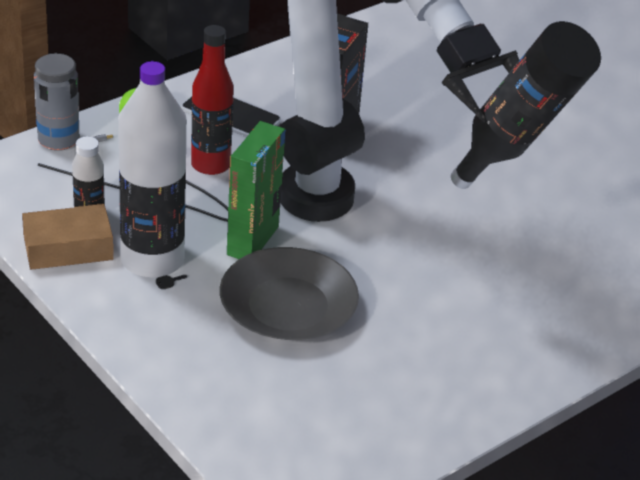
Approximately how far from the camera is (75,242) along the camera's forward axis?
7.042 ft

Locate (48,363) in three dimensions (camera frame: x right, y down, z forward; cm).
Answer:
(-54.6, 24.8, 319.2)

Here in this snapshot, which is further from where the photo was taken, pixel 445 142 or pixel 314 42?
pixel 445 142

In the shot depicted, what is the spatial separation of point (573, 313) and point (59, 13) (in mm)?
2384

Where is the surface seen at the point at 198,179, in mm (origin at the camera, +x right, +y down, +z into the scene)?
(-179, -89, 2336)

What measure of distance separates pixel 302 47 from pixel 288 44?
1.618 ft

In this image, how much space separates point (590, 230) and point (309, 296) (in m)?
0.446

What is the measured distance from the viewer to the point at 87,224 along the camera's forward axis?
2.173 metres

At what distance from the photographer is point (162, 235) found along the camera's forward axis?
2.119m

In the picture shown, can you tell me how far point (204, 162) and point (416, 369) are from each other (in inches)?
19.35

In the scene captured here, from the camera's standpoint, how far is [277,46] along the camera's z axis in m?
2.625

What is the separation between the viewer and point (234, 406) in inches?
78.20

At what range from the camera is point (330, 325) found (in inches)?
82.25

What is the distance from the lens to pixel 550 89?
71.43 inches

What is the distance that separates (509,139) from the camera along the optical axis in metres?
1.904

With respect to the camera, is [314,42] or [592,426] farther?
[592,426]

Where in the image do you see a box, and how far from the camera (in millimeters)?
(67, 236), 2151 millimeters
